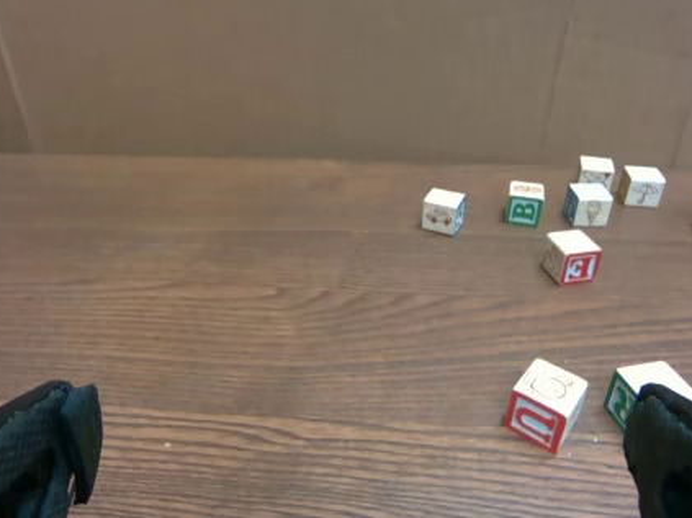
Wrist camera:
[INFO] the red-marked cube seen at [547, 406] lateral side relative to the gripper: right
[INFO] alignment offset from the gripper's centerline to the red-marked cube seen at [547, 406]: 105 mm to the right / 130 mm down
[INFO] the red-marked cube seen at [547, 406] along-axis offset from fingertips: 132 mm
